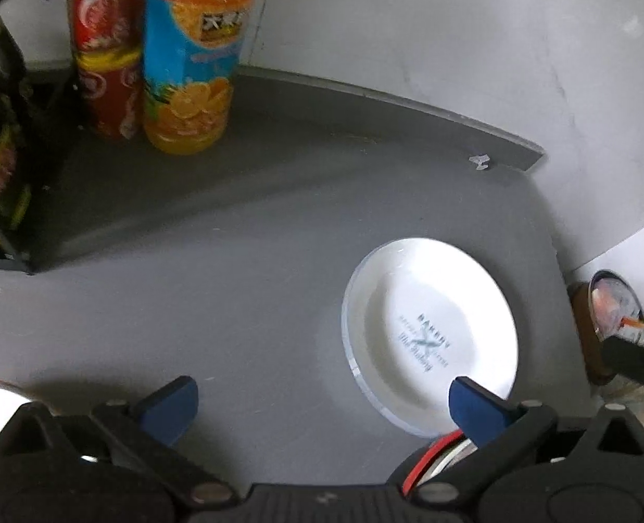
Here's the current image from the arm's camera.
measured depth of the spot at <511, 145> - 47 centimeters
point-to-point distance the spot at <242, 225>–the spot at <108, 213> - 12 centimeters
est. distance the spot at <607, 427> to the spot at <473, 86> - 43 centimeters
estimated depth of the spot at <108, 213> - 30 centimeters
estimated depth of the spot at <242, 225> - 33 centimeters
